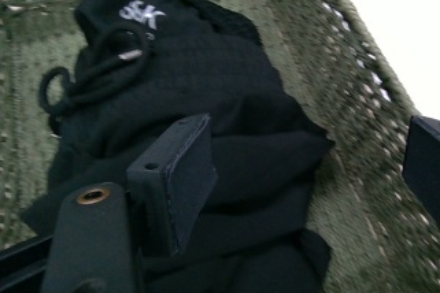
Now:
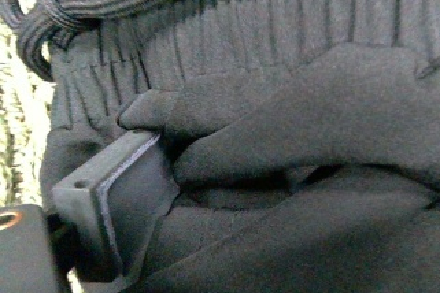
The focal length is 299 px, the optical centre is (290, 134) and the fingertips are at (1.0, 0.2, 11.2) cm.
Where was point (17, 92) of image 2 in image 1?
[28, 147]
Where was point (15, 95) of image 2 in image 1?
[26, 148]
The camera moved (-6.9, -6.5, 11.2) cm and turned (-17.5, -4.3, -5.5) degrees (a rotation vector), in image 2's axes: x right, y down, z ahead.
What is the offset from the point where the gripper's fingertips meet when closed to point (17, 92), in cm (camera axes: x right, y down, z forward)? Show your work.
Match in image 1: (28, 147)
Lens distortion: small
With the camera's turn undone = (28, 147) rotated by (17.5, 4.3, 5.5) degrees = (59, 32)
Shift in y = 32 - 92 = -60 px
Pixels from centre = 32 - 134 = -102 px
Depth = (focal length * move down - pixels from centre * move ahead) / shift = (299 * (-6.5) - (-102) * 11.2) / (-60) = (-1943.5 - (-1142.4)) / (-60) = -801.1 / (-60) = 13.4 cm
Right of the camera ~ -12.4 cm
Down from the camera ~ -1.9 cm
From the fingertips = (right, down, depth) - fingertips = (-12.4, -1.9, 13.4) - (1.0, 0.2, 11.2) = (-13.4, -2.1, 2.2) cm
Would the fingertips close on that exact spot? no
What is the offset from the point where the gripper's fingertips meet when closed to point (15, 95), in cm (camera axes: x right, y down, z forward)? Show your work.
Match in image 1: (26, 148)
Lens distortion: small
With the camera's turn undone = (26, 148) rotated by (17.5, 4.3, 5.5) degrees = (57, 33)
Shift in y = 33 - 95 = -62 px
Pixels from centre = 33 - 134 = -101 px
Depth = (focal length * move down - pixels from centre * move ahead) / shift = (299 * (-6.5) - (-101) * 11.2) / (-62) = (-1943.5 - (-1131.2)) / (-62) = -812.3 / (-62) = 13.1 cm
Right of the camera ~ -12.2 cm
Down from the camera ~ -1.7 cm
From the fingertips = (right, down, depth) - fingertips = (-12.2, -1.7, 13.1) - (1.0, 0.2, 11.2) = (-13.2, -1.9, 1.9) cm
Would the fingertips close on that exact spot? no
